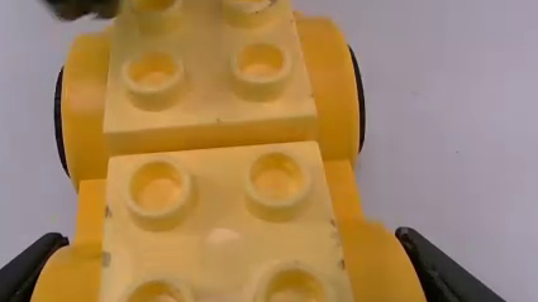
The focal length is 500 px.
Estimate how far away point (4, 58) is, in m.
0.141
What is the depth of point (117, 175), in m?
0.070
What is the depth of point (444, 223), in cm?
10.7
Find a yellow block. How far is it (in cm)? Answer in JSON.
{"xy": [210, 72], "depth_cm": 7.8}
